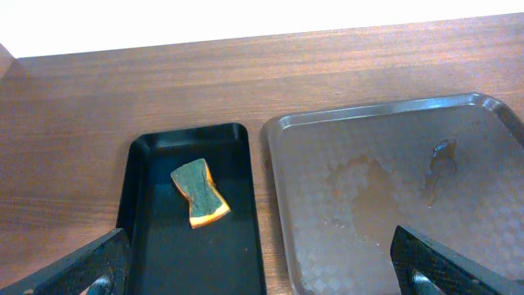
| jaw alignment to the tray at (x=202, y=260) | left 0.079 m and down 0.216 m |
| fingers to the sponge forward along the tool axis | 0.260 m |
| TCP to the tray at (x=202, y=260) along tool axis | 0.178 m |
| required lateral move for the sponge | left |
